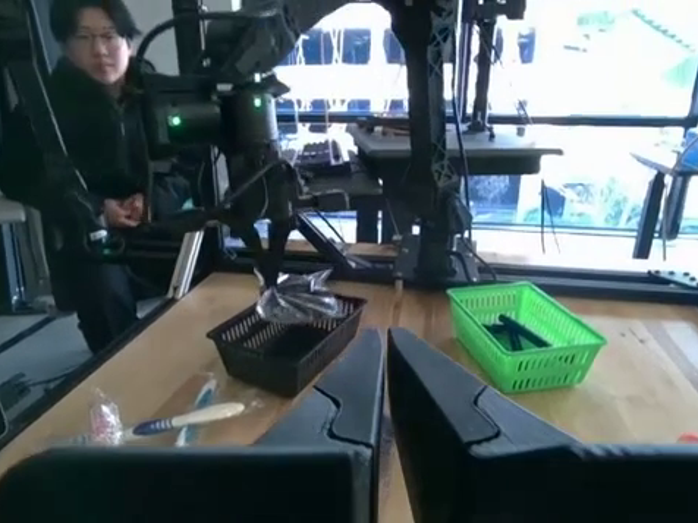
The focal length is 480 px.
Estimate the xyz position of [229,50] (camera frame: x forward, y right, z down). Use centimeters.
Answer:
(43.9, -11.2, -19.7)

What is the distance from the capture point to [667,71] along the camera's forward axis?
9.750ft

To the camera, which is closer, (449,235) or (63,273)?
(449,235)

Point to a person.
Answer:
(87,87)

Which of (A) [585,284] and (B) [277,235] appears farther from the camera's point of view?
(A) [585,284]

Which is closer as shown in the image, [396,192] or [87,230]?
[87,230]

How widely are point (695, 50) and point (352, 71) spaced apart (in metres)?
2.13

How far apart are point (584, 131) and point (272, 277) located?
10.720ft

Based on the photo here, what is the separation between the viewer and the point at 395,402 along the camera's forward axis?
3.62 inches

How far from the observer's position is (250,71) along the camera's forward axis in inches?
17.34

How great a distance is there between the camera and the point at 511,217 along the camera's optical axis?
11.283ft

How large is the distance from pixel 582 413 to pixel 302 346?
30.1 cm

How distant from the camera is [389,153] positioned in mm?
1094

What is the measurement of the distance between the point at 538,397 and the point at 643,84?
130.76 inches

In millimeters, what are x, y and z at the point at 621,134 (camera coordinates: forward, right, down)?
(3125, 1798, -844)

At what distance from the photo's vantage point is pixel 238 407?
1.423 ft

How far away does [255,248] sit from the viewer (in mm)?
495

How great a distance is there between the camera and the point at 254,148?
1.504 feet
